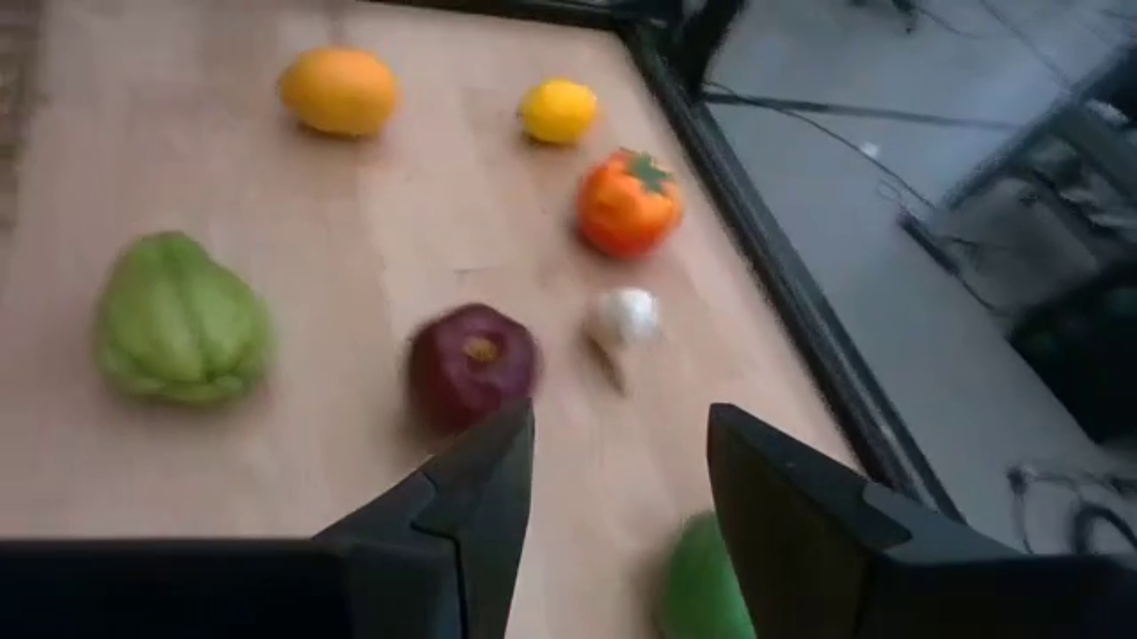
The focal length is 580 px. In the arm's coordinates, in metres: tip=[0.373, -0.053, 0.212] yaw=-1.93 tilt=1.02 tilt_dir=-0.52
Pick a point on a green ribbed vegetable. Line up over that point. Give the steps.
Green ribbed vegetable: at (183, 339)
Going straight down, the gripper lands at: (477, 618)
Error right in the picture ≈ -0.153 m
Error up in the picture ≈ 0.096 m
Picture right, in the arm's axes = (cos(yaw), sin(yaw)) = (cos(-1.93), sin(-1.93)) = (-0.352, -0.936)
Picture up, in the arm's axes = (-sin(yaw), cos(yaw)) = (0.936, -0.352)
Move = error right × picture right + error up × picture up = -0.153 × (-0.352, -0.936) + 0.096 × (0.936, -0.352) = (0.144, 0.109) m
Goal = tip + move = (0.373, -0.053) + (0.144, 0.109) = (0.517, 0.056) m
Distance to move = √(0.144² + 0.109²) = 0.181 m
Lined up to begin with (within 0.02 m)? 0.181 ≥ 0.02, so no
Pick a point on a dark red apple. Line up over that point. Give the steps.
Dark red apple: at (475, 357)
Going straight down, the gripper lands at: (477, 618)
Error right in the picture ≈ -0.022 m
Error up in the picture ≈ 0.099 m
Picture right, in the arm's axes = (cos(yaw), sin(yaw)) = (cos(-1.93), sin(-1.93)) = (-0.352, -0.936)
Picture up, in the arm's axes = (-sin(yaw), cos(yaw)) = (0.936, -0.352)
Move = error right × picture right + error up × picture up = -0.022 × (-0.352, -0.936) + 0.099 × (0.936, -0.352) = (0.100, -0.014) m
Goal = tip + move = (0.373, -0.053) + (0.100, -0.014) = (0.473, -0.067) m
Distance to move = √(0.100² + (-0.014)²) = 0.101 m
Lined up to begin with (within 0.02 m)? 0.101 ≥ 0.02, so no
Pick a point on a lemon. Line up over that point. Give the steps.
Lemon: at (558, 105)
Going straight down, the gripper lands at: (477, 618)
Error right in the picture ≈ 0.021 m
Error up in the picture ≈ 0.369 m
Picture right, in the arm's axes = (cos(yaw), sin(yaw)) = (cos(-1.93), sin(-1.93)) = (-0.352, -0.936)
Picture up, in the arm's axes = (-sin(yaw), cos(yaw)) = (0.936, -0.352)
Move = error right × picture right + error up × picture up = 0.021 × (-0.352, -0.936) + 0.369 × (0.936, -0.352) = (0.338, -0.150) m
Goal = tip + move = (0.373, -0.053) + (0.338, -0.150) = (0.711, -0.203) m
Distance to move = √(0.338² + (-0.150)²) = 0.370 m
Lined up to begin with (within 0.02 m)? 0.370 ≥ 0.02, so no
